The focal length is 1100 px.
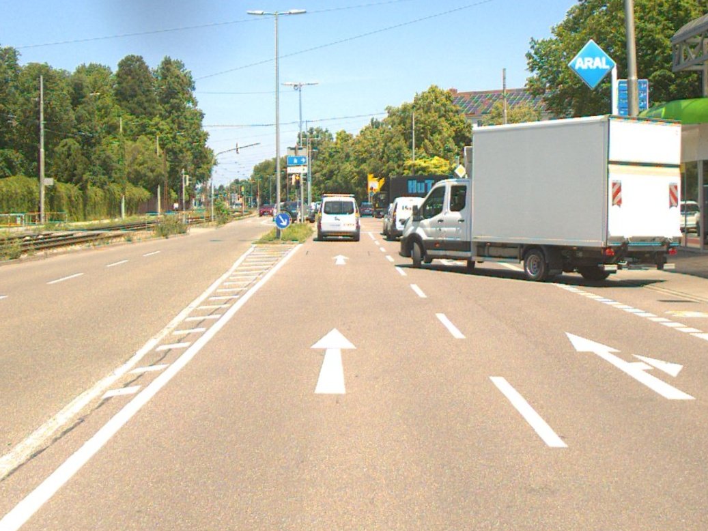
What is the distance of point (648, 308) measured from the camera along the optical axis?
57.5ft

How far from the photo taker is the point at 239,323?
14454 mm

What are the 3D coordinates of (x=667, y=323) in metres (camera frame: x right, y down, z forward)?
(4.28, 0.75, 15.10)

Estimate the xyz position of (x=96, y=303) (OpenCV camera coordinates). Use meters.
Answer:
(-4.11, 0.57, 17.69)

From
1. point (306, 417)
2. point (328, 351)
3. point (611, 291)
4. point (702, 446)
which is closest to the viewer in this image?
point (702, 446)

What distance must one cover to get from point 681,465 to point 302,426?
103 inches

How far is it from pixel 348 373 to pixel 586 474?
4.16 meters

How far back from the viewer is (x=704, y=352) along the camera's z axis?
1215 cm

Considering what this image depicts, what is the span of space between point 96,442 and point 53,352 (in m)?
4.93

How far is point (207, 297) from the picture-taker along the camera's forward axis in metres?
18.5

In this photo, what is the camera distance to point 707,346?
41.7ft

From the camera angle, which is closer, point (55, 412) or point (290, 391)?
point (55, 412)

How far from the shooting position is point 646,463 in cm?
684

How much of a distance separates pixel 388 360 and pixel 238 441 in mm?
4223

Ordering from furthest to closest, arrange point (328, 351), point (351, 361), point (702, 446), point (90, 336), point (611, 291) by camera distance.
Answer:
point (611, 291)
point (90, 336)
point (328, 351)
point (351, 361)
point (702, 446)

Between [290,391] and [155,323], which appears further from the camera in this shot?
[155,323]

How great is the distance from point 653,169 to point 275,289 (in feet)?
27.6

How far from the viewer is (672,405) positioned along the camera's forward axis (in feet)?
28.8

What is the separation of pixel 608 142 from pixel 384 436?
15.9 meters

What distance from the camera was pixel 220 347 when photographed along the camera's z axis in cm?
1220

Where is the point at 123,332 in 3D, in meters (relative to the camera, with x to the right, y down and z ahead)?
(-2.86, 0.79, 13.74)

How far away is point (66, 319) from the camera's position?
1527 cm

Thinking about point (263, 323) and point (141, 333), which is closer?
point (141, 333)
